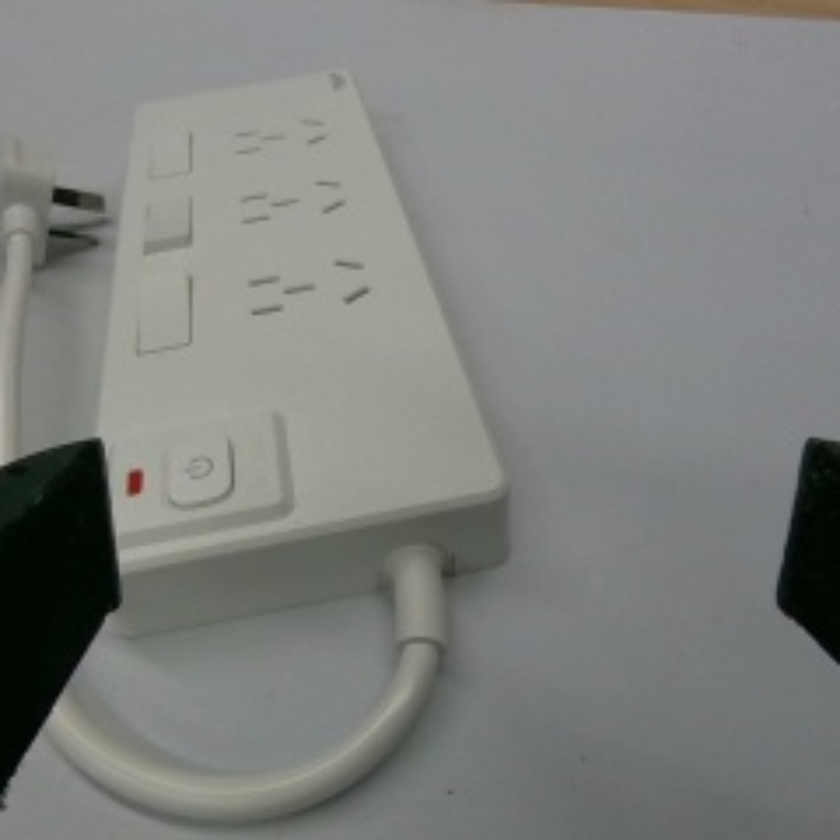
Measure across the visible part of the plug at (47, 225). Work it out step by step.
True span ≈ 3.2 cm
Edges: (45, 264), (52, 167)
Span in pixels = √((52 − 45)² + (264 − 167)²) = 97 px
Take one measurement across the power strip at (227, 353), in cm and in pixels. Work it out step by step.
True span ≈ 8.3 cm
Edges: (102, 377), (439, 313)
Span in pixels = √((439 − 102)² + (377 − 313)²) = 343 px
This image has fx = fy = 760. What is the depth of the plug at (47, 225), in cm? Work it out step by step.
Distance = focal length × true span ÷ span in pixels = 760 × 3.2 ÷ 97 = 25.1 cm
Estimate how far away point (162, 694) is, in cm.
15.3
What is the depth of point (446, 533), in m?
0.15
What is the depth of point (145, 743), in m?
0.15
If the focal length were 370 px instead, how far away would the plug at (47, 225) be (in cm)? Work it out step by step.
Distance = focal length × true span ÷ span in pixels = 370 × 3.2 ÷ 97 = 12.2 cm
